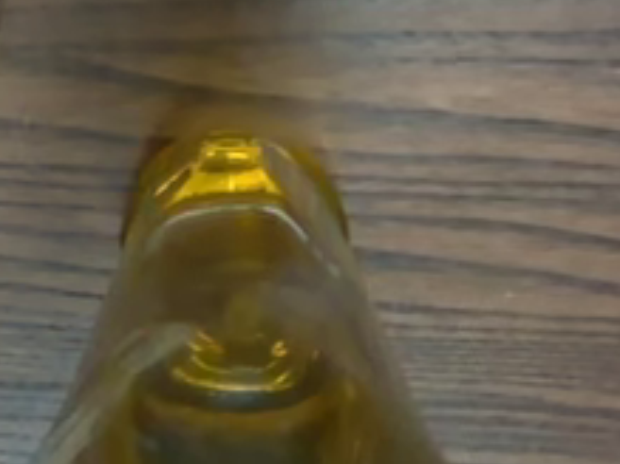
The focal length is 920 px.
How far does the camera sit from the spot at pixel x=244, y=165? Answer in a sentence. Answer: The distance from the camera to the spot at pixel x=244, y=165 comes out to 0.179 m.
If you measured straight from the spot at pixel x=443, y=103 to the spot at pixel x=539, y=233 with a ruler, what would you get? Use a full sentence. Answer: The spot at pixel x=443, y=103 and the spot at pixel x=539, y=233 sit about 0.035 m from each other.
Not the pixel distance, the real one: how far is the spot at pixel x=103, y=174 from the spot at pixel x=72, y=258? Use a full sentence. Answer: The segment joining the spot at pixel x=103, y=174 and the spot at pixel x=72, y=258 has a length of 0.020 m.
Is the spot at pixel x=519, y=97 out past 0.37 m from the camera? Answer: No
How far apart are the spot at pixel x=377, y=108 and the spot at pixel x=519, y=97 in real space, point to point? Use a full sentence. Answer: From the spot at pixel x=377, y=108 to the spot at pixel x=519, y=97 it is 0.028 m.
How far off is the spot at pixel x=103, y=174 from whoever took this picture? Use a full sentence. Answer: The photo places the spot at pixel x=103, y=174 at a depth of 0.187 m.
